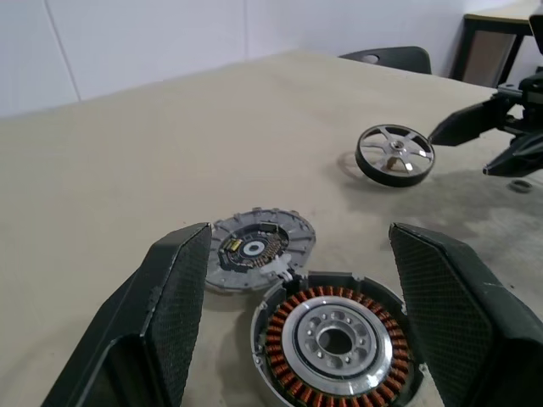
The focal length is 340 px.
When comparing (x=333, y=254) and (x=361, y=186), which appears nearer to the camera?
(x=333, y=254)

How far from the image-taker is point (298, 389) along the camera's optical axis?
15.2 centimetres

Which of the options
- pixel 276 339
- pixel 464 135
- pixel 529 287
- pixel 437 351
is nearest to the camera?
pixel 437 351

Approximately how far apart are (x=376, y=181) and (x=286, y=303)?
0.17 metres

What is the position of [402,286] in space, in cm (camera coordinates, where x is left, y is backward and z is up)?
(-3.9, -9.8, -2.3)

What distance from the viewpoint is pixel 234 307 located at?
0.662 ft

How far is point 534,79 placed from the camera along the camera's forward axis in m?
0.26

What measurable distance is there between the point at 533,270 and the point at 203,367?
0.22 metres

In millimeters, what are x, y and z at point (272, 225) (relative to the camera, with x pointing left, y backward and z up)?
(-2, -259, -15)

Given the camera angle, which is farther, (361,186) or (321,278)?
(361,186)

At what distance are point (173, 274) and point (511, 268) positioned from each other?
242 millimetres

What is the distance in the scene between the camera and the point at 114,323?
6.0 centimetres

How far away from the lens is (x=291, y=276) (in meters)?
0.21

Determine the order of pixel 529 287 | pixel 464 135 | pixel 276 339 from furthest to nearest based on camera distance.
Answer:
1. pixel 464 135
2. pixel 529 287
3. pixel 276 339

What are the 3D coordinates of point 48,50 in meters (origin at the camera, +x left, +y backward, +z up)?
(0.353, -0.528, 0.250)

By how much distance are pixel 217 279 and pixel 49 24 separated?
54.1 cm

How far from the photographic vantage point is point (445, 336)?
0.07 metres

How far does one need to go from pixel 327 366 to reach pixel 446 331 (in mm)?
105

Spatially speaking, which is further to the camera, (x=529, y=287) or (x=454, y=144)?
(x=454, y=144)

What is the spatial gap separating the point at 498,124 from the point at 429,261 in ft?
0.90

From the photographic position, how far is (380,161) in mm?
322

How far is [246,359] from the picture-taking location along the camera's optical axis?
0.571 feet

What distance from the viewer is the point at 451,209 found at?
0.28 metres
